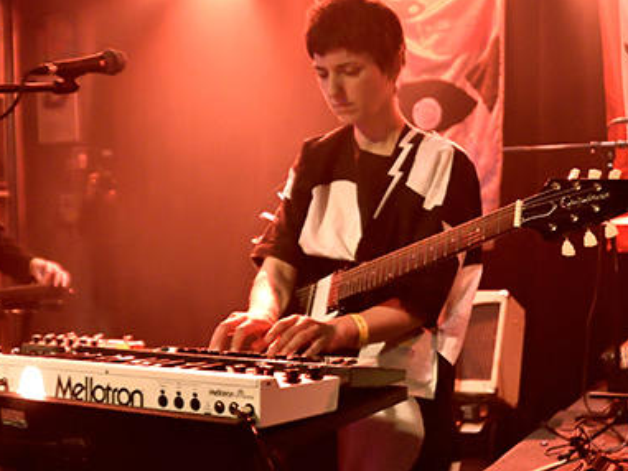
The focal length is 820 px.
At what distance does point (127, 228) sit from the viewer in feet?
13.9

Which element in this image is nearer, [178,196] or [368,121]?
[368,121]

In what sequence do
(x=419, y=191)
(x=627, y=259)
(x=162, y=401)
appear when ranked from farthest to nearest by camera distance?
1. (x=627, y=259)
2. (x=419, y=191)
3. (x=162, y=401)

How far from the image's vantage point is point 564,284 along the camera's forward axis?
3875 millimetres

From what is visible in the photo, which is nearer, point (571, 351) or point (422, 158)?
point (422, 158)

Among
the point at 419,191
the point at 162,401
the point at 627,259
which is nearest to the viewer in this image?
the point at 162,401

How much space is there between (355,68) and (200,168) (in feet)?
6.49

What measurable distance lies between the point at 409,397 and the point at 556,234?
0.53 m

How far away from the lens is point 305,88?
386 cm

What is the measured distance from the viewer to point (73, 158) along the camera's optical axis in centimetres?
423

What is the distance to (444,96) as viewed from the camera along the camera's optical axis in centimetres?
387

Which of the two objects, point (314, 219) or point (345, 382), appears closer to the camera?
point (345, 382)

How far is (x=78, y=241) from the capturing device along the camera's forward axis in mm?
4260

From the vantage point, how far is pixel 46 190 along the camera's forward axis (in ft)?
14.0

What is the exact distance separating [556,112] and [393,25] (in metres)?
1.95

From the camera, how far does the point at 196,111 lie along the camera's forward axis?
13.1 feet

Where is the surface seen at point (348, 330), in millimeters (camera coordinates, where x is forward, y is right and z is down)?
(1751, 77, 202)

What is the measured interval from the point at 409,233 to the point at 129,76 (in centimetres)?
245

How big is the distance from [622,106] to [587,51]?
13.2 inches

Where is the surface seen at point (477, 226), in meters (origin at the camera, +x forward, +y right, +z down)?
(1.87, 0.38, -0.02)

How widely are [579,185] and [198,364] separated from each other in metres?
0.91

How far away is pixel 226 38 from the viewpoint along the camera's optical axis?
3942 millimetres

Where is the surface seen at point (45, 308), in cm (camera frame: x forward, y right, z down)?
(301, -94, 26)
